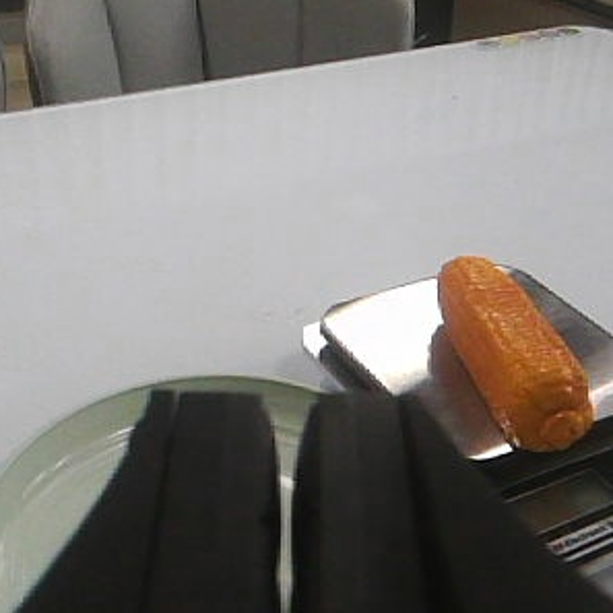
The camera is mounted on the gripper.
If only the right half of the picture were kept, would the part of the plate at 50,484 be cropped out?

Yes

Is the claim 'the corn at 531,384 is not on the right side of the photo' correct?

No

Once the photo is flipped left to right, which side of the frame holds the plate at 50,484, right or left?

Right

